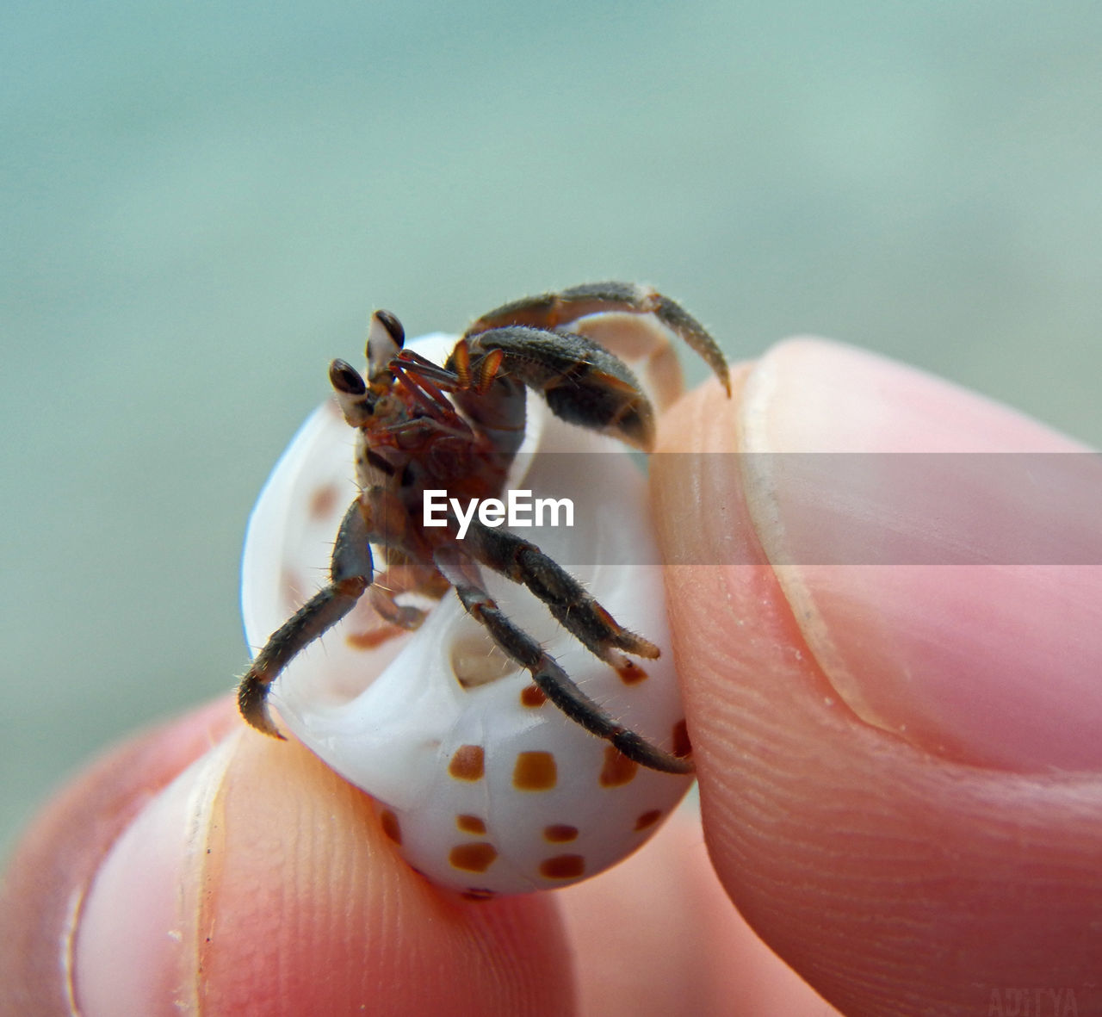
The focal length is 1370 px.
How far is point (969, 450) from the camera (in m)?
0.041
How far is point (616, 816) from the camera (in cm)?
3.9
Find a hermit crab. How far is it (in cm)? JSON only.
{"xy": [520, 626], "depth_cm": 4.2}
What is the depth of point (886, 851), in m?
0.037
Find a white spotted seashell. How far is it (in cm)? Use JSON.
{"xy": [461, 689], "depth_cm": 4.0}
